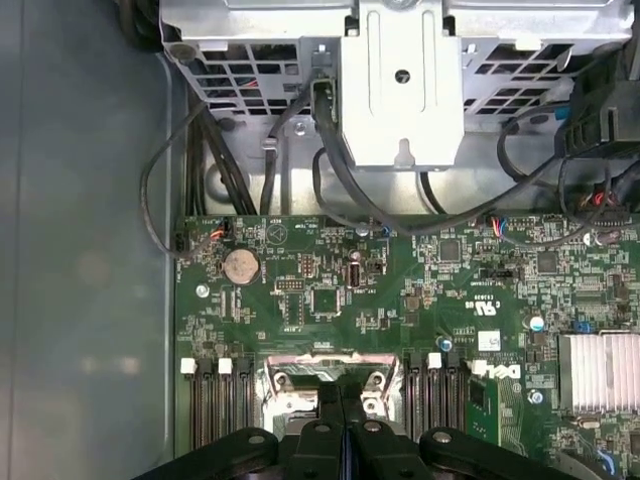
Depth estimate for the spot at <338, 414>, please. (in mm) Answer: roughly 123 mm
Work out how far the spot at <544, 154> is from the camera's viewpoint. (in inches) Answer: roughly 10.0 in
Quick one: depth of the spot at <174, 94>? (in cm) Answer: roughly 23.6 cm
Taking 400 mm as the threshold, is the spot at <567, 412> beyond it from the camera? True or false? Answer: false
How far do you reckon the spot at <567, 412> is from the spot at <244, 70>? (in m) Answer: roughly 0.259 m
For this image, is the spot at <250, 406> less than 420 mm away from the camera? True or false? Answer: true
